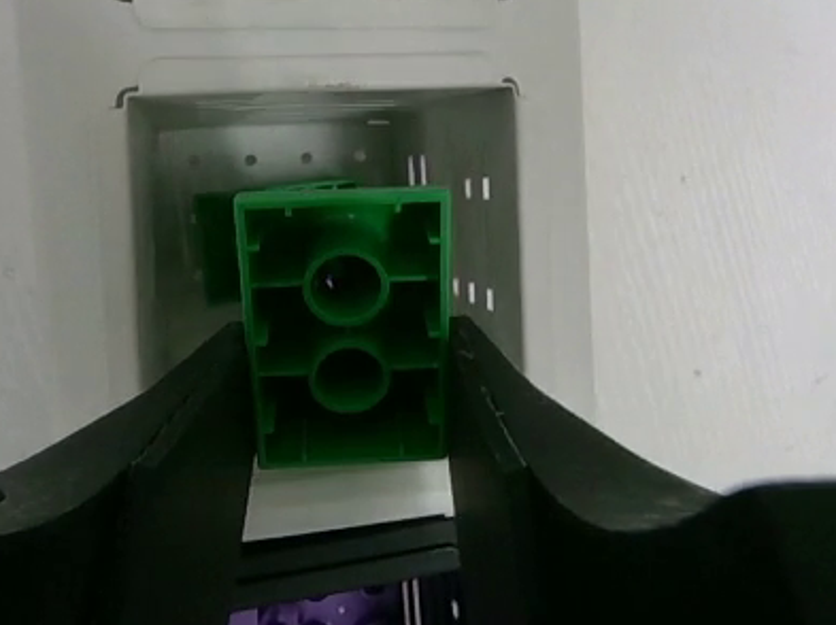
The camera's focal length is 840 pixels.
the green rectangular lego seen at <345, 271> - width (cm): 3.2
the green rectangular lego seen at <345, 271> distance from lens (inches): 5.5
